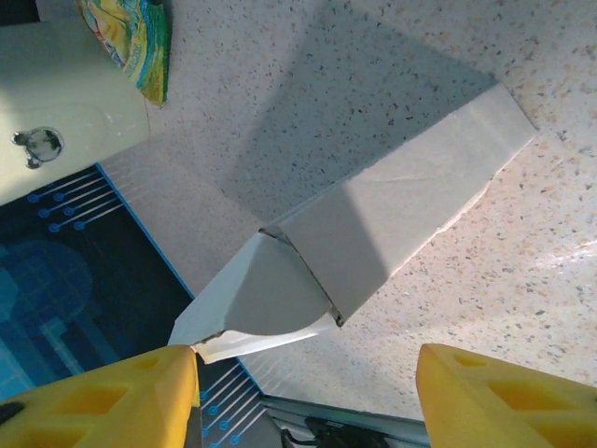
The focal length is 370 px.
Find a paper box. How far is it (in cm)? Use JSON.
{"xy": [313, 265], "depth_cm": 8.9}
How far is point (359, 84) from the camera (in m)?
0.203
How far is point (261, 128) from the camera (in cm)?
28.8
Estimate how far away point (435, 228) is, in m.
0.111
